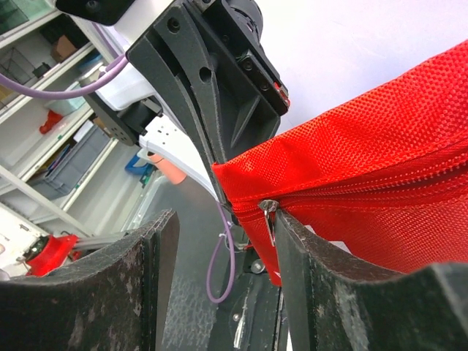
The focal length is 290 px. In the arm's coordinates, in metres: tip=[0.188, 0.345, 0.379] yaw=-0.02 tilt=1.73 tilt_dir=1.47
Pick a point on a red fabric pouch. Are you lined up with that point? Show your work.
Red fabric pouch: at (373, 173)
Spot straight below the gripper: (257, 254)
Offset right in the picture ≈ 0.070 m
Offset up in the picture ≈ -0.020 m (measured in the arm's xy plane; from this camera angle, the point appears above the landing spot)
Picture right, in the arm's axes = (cos(yaw), sin(yaw)) = (cos(-0.02), sin(-0.02)) = (1.000, -0.020)
Picture up, in the arm's axes = (-sin(yaw), cos(yaw)) = (0.020, 1.000)
Move = offset right × picture right + offset up × picture up = 0.070 × (1.000, -0.020) + (-0.020) × (0.020, 1.000) = (0.070, -0.021) m
Target = tip + move = (0.188, 0.345) + (0.070, -0.021) = (0.258, 0.324) m
Distance to move = √(0.070² + (-0.021)²) = 0.073 m
Lined up (within 0.02 m)? 0.073 ≥ 0.02, so no
